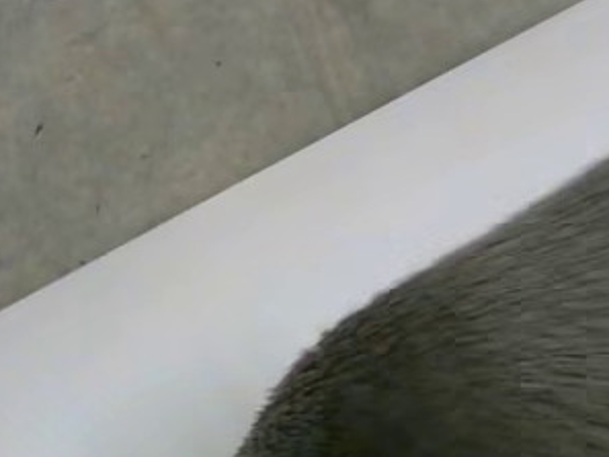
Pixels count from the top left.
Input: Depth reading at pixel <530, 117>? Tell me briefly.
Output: 52.4 cm from the camera.
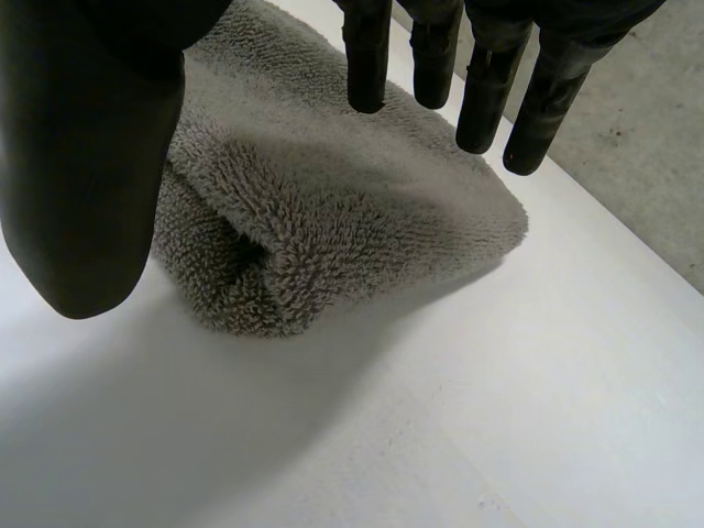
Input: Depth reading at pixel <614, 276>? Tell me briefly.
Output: 41.3 cm from the camera.
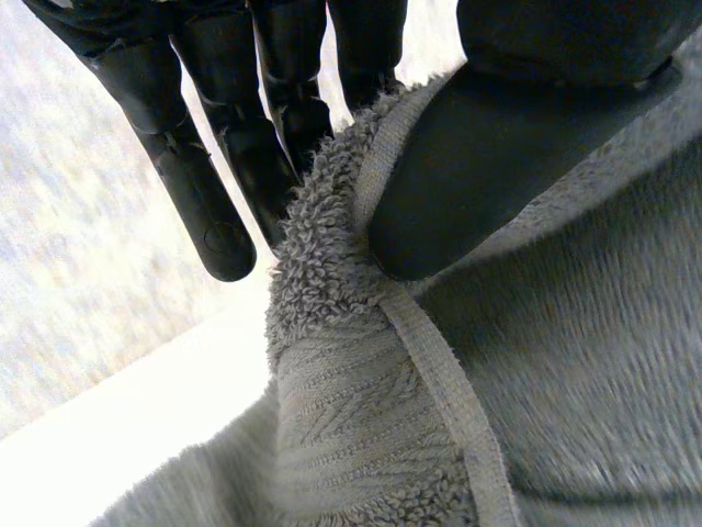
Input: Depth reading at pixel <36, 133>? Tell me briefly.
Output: 46.0 cm from the camera.
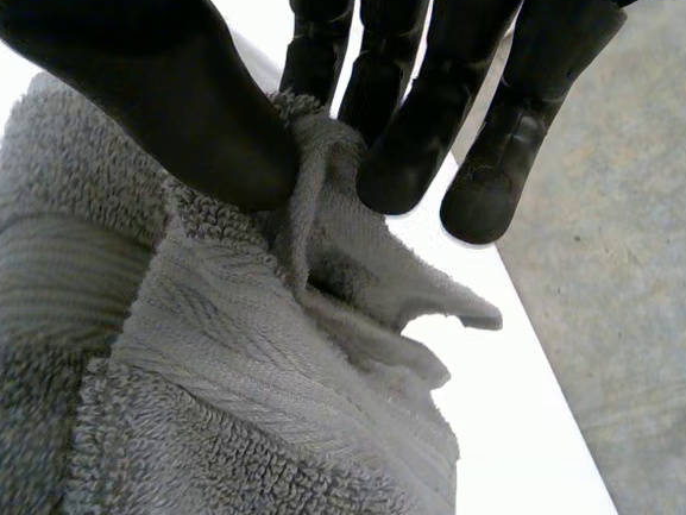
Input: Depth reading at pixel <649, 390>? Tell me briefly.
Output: 52.8 cm from the camera.
